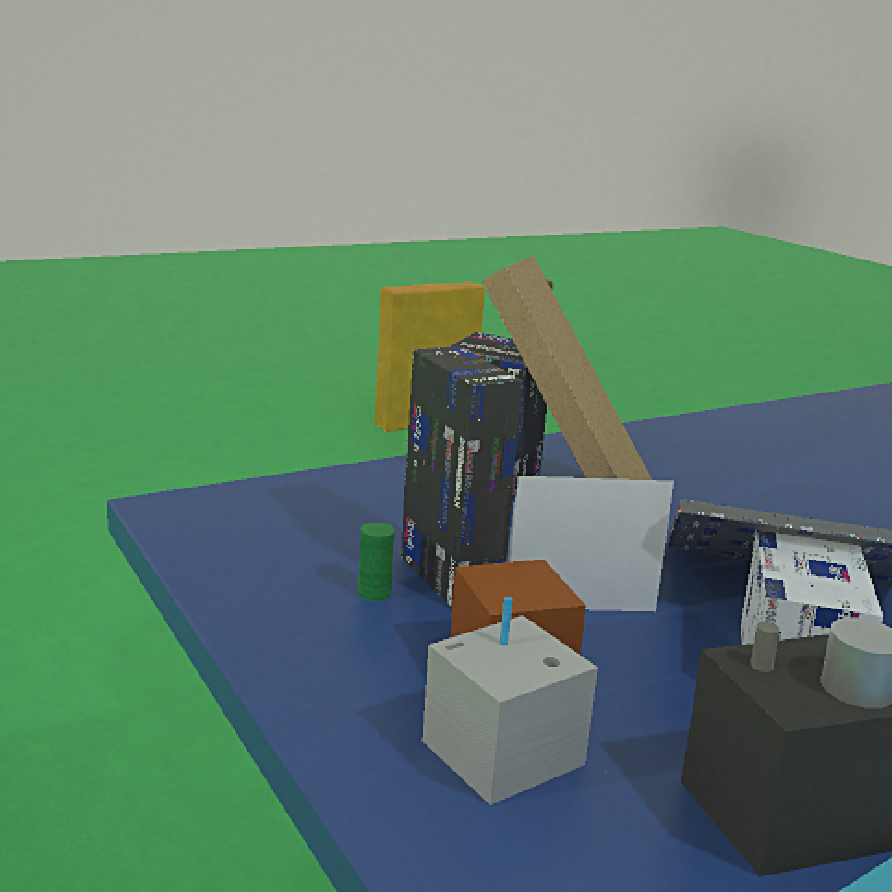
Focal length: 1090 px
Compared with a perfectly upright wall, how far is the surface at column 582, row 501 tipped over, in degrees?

0°

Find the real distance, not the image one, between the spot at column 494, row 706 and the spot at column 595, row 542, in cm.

21.7 centimetres

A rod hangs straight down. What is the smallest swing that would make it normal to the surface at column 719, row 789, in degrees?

90°

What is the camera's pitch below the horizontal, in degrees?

21°

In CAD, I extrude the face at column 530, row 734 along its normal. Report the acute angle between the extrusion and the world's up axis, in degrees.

90°

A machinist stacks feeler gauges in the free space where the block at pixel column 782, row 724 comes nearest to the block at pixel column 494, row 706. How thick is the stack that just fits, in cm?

4.9 centimetres

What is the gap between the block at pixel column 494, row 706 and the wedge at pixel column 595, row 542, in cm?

11.6 centimetres

